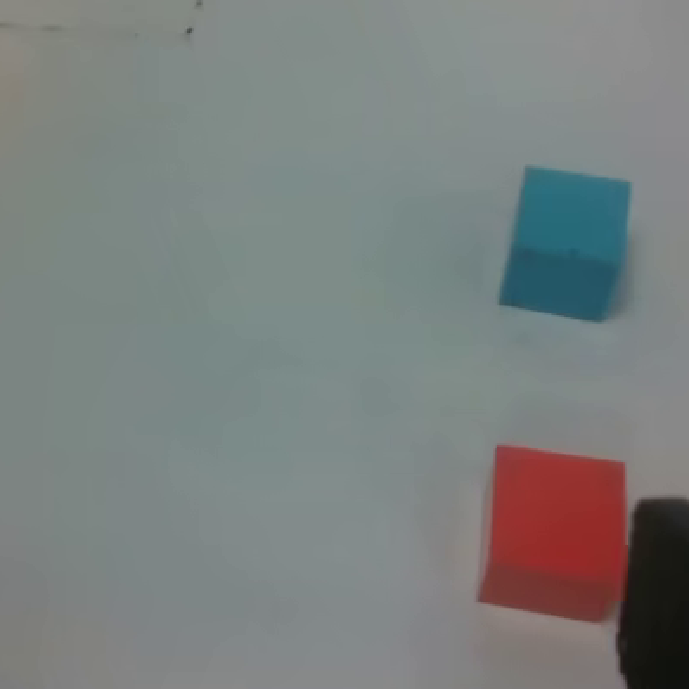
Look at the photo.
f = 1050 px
Could you say whether the red cube @ column 553, row 530 or the cyan cube @ column 568, row 243 is closer to the end effector tips?
(1) the red cube
(2) the cyan cube
(1) the red cube
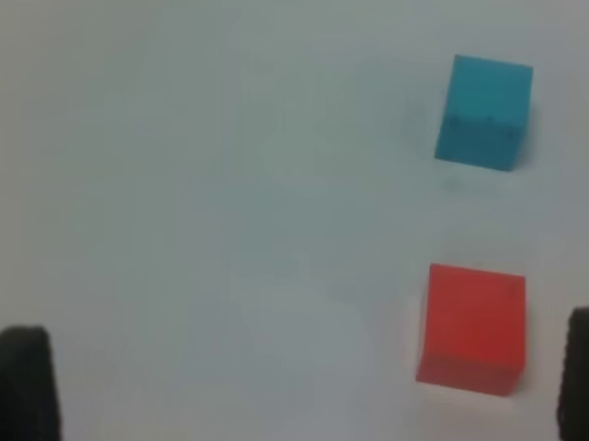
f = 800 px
Could you say whether the cyan-blue cube @ column 484, row 111 or the red cube @ column 473, row 327 is closer to the end effector tips?
(1) the cyan-blue cube
(2) the red cube
(2) the red cube
